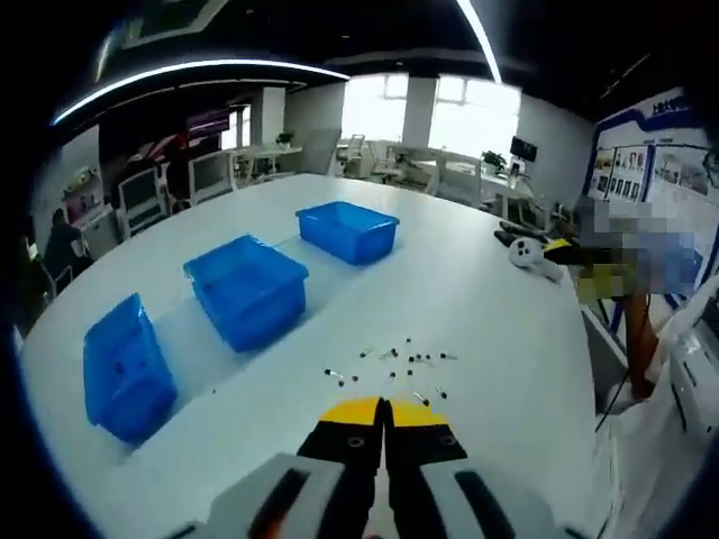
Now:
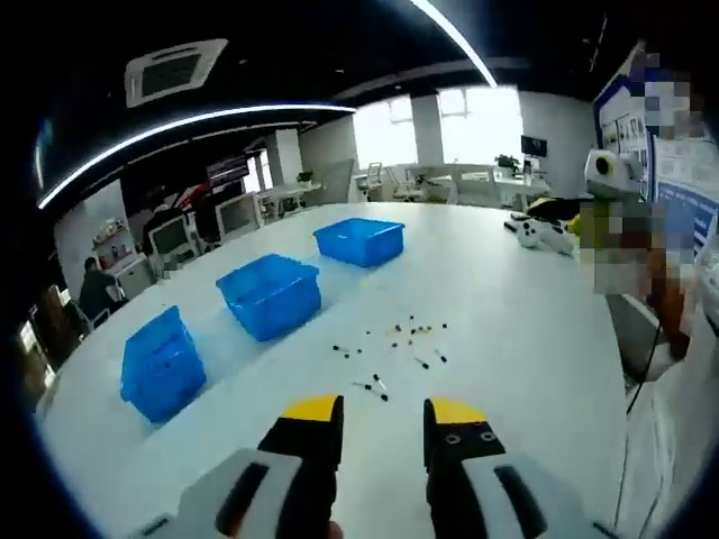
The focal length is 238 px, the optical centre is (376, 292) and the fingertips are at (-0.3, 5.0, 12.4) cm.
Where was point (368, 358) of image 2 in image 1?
[365, 388]
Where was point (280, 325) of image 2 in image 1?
[259, 334]
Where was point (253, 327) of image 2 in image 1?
[228, 333]
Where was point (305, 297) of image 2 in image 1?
[289, 302]
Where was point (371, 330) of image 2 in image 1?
[366, 352]
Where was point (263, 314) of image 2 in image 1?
[240, 321]
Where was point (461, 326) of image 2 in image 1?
[457, 356]
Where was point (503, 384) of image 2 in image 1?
[496, 424]
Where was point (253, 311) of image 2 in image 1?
[229, 317]
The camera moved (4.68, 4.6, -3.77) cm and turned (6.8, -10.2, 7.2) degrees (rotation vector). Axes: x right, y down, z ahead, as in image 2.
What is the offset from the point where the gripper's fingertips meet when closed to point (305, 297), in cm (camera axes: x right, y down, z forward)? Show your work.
Match in image 1: (289, 302)
Lens distortion: small
Without the rotation = (289, 302) rotated by (-6.8, 10.2, -7.2) degrees = (337, 337)
Disparity in y = 337 - 297 = 40 px
Pixels from centre = 337 - 292 = 45 px
Depth = (focal length × move down - pixels from centre × move ahead) / disparity = (238 × 4.6 - 45 × (-3.77)) / 40 = (1094.8 - (-169.65)) / 40 = 1264.45 / 40 = 31.6 cm
Right of the camera ≈ -9.8 cm
Down from the camera ≈ 0.6 cm
From the fingertips = (right, down, depth) - fingertips = (-9.8, 0.6, 31.6) - (-0.3, 5.0, 12.4) = (-9.5, -4.4, 19.2) cm
Between the fingers? no
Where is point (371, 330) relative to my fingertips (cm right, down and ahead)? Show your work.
Match in image 1: (366, 352)
Lens distortion: small
Without the rotation = (366, 352) rotated by (-6.8, 10.2, -7.2) degrees = (419, 382)
Disparity in y = 382 - 330 = 52 px
Pixels from centre = 382 - 292 = 90 px
Depth = (focal length × move down - pixels from centre × move ahead) / disparity = (238 × 4.6 - 90 × (-3.77)) / 52 = (1094.8 - (-339.3)) / 52 = 1434.1 / 52 = 27.6 cm
Right of the camera = (x - centre x) × depth / focal length = (371 - 376) × 27.6 / 238 = -0.6 cm
Down from the camera = (y - centre y) × depth / focal length = (330 - 292) × 27.6 / 238 = 4.4 cm
From the fingertips = (right, down, depth) - fingertips = (-0.6, 4.4, 27.6) - (-0.3, 5.0, 12.4) = (-0.3, -0.6, 15.2) cm
Between the fingers? no
